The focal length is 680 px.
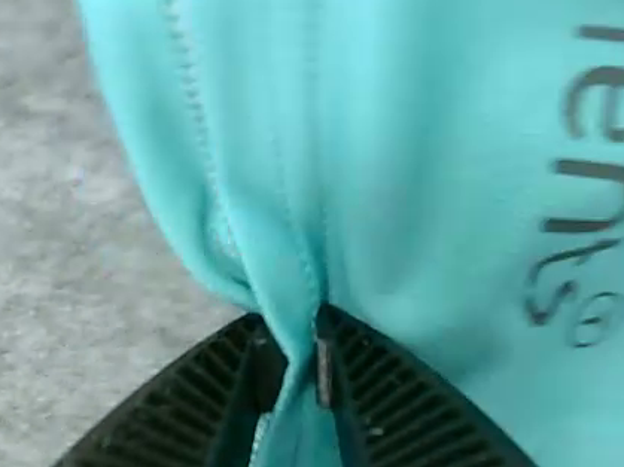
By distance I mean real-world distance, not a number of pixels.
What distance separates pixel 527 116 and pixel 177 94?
55mm

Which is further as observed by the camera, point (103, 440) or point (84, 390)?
point (84, 390)

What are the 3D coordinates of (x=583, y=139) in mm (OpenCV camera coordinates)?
(42, -15, 105)

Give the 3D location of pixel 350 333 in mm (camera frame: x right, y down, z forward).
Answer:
(6, 17, 114)

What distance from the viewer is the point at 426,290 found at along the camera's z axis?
0.120 m

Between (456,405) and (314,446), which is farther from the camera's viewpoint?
(314,446)

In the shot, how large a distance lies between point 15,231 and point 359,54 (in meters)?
0.068

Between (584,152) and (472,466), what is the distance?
0.170 feet

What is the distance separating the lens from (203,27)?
0.100 m

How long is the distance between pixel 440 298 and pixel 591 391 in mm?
36

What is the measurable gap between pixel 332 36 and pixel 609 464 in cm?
9.7

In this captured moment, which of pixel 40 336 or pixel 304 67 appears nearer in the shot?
pixel 304 67

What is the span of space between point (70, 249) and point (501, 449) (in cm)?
8.0

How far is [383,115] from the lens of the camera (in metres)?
0.104

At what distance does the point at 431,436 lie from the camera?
90mm

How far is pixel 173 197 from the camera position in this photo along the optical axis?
114mm

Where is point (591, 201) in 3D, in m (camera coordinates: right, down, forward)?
(0.046, -0.005, 0.109)

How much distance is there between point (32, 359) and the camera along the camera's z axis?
0.134 m

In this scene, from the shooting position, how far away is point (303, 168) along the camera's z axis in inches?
4.33

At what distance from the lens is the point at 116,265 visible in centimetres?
12.4

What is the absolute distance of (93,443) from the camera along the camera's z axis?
0.090 metres
